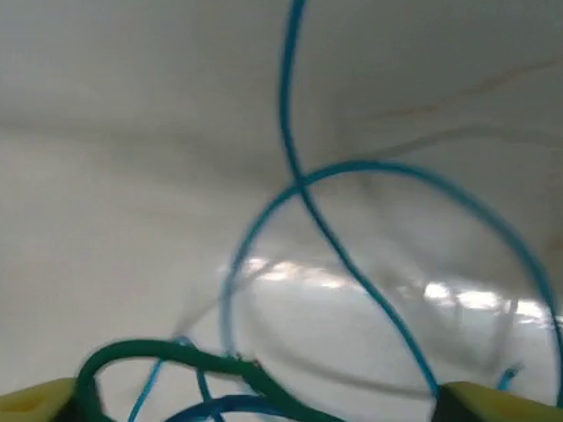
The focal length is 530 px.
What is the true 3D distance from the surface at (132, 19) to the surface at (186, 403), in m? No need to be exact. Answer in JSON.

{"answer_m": 0.11}

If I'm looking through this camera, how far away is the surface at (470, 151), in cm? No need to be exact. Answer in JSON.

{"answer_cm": 11}

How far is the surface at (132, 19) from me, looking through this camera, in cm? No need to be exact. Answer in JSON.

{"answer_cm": 12}

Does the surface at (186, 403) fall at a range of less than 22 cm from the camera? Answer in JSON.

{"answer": true}

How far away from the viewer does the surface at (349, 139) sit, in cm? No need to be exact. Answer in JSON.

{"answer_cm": 11}

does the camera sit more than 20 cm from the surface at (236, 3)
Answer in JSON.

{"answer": false}

